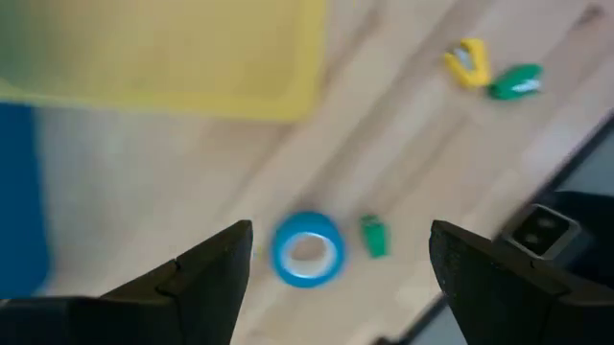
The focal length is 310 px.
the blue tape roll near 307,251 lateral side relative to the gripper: left
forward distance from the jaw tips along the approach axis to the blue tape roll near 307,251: 13.0 centimeters
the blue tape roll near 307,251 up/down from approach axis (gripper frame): down by 9.6 centimeters
